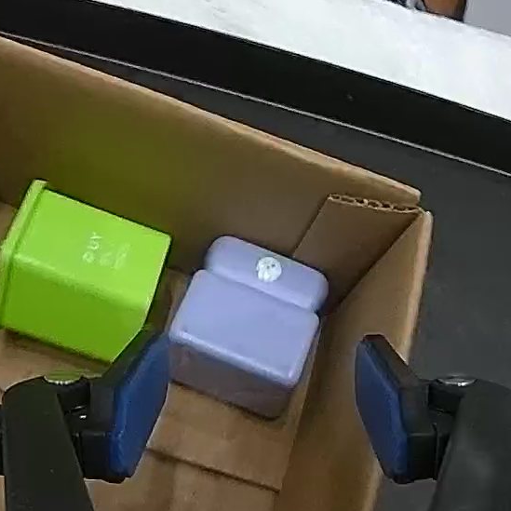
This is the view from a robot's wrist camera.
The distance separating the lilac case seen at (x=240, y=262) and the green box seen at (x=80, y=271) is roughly 0.06 meters.
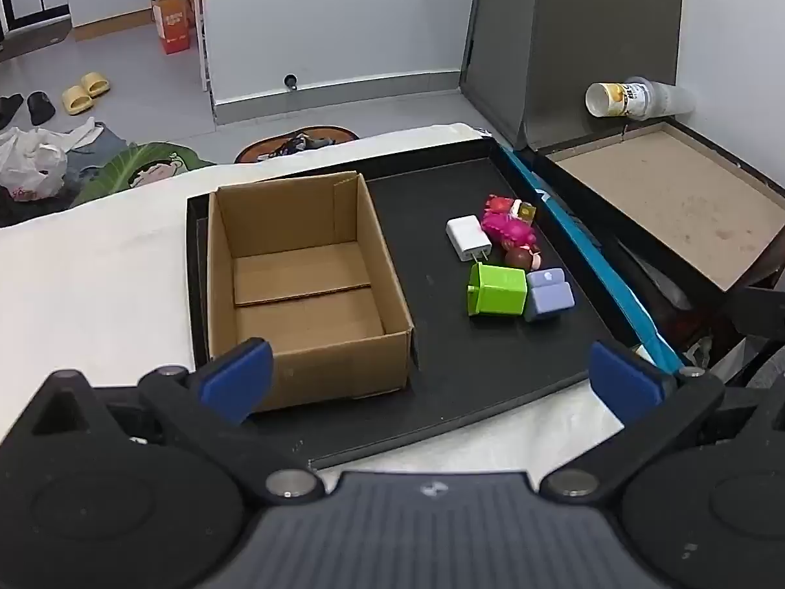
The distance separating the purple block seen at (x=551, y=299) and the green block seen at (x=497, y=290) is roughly 0.06 meters.
